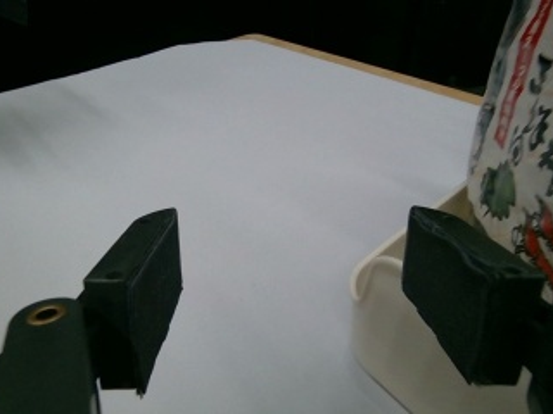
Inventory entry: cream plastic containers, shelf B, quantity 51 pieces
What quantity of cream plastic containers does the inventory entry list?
The entry lists 51 pieces.
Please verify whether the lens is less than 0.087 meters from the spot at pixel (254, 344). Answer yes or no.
No
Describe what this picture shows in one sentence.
Two dark gripper fingers reach over a white tabletop, with a cream plastic container on the right holding a printed package.
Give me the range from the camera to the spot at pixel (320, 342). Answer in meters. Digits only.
0.207
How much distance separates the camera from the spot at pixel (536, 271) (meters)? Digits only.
0.069
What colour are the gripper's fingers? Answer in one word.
Black
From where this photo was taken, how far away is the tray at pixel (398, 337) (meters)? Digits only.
0.149
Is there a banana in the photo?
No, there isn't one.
